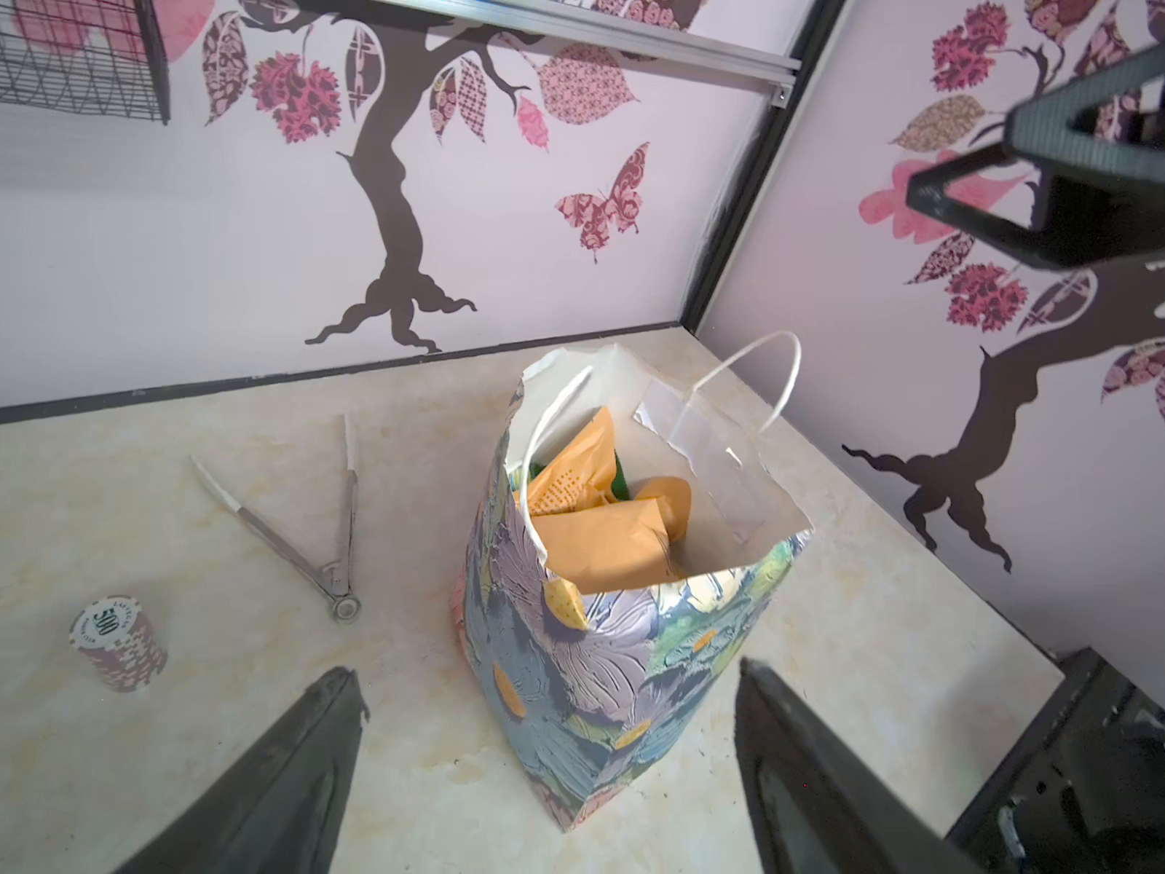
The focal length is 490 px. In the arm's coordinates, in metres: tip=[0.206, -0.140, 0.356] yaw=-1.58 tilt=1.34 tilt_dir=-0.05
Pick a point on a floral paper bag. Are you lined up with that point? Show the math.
Floral paper bag: at (622, 665)
Spot straight below the gripper: below the image
Gap right in the image ≈ 0.064 m
Gap up in the image ≈ 0.069 m
Image right, in the arm's axes = (cos(yaw), sin(yaw)) = (cos(-1.58), sin(-1.58)) = (-0.009, -1.000)
Image up, in the arm's axes = (-sin(yaw), cos(yaw)) = (1.000, -0.009)
Move = gap right × image right + gap up × image up = 0.064 × (-0.009, -1.000) + 0.069 × (1.000, -0.009) = (0.068, -0.065) m
New position = tip + move = (0.206, -0.140) + (0.068, -0.065) = (0.274, -0.205) m
Length of the move = √(0.068² + (-0.065)²) = 0.094 m
Lined up (within 0.02 m)? 0.094 ≥ 0.02, so no
